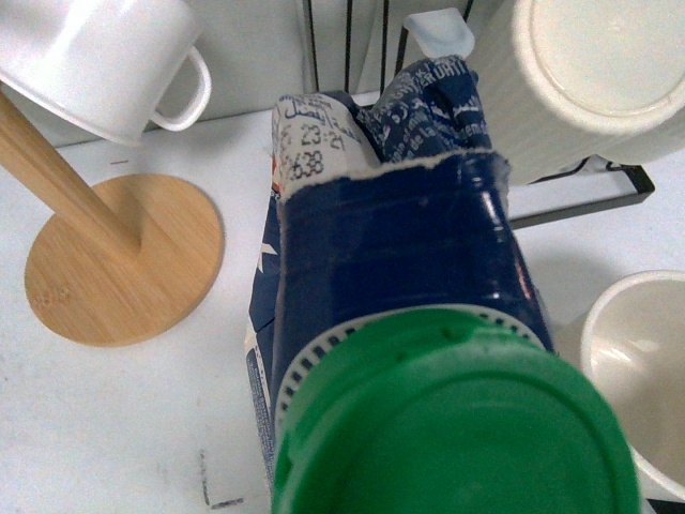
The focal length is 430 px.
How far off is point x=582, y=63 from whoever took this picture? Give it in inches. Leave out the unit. 5.9
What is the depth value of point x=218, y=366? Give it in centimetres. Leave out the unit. 26.0
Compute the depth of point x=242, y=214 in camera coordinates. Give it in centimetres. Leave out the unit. 30.8
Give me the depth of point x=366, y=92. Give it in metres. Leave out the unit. 0.329
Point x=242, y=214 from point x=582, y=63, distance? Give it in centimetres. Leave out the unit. 22.6
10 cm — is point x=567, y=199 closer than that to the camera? No.
